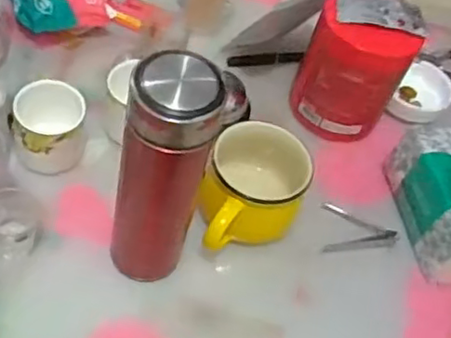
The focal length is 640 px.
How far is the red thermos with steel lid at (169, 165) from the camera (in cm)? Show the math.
Edge pixels: (182, 49), (153, 280)
Real size ≈ 17.9 cm
Size in pixels = sqrt((182 - 153)^2 + (280 - 49)^2) = 233 px
Distance = focal length * real size / size in pixels = 640 * 17.9 / 233 = 49.2 cm
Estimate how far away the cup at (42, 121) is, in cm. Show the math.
Edge pixels: (47, 79), (47, 174)
Real size ≈ 9.1 cm
Size in pixels = 174 - 79 = 95 px
Distance = focal length * real size / size in pixels = 640 * 9.1 / 95 = 61.3 cm
